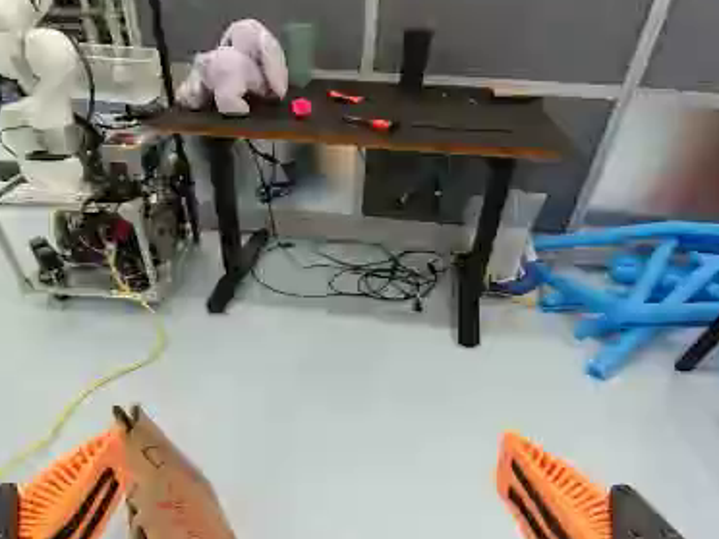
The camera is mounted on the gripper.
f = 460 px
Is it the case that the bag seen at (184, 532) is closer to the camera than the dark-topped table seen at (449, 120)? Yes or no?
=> Yes.
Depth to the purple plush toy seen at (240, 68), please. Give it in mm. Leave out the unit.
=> 1354
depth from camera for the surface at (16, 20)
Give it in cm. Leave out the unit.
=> 109.6
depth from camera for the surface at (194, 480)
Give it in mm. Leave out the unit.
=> 903
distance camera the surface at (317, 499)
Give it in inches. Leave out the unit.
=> 40.5
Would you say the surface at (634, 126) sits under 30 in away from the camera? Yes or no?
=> No.
